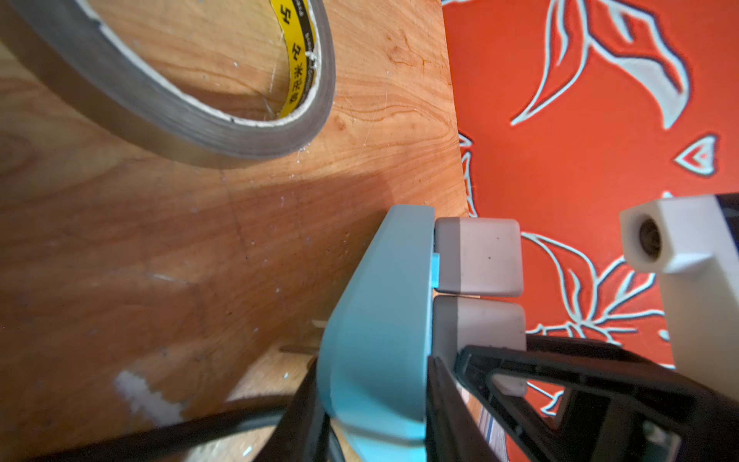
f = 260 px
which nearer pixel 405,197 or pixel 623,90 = Pixel 405,197
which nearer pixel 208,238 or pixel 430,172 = Pixel 208,238
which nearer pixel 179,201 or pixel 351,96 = Pixel 179,201
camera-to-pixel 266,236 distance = 10.2 centimetres
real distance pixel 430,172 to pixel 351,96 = 13.7 centimetres
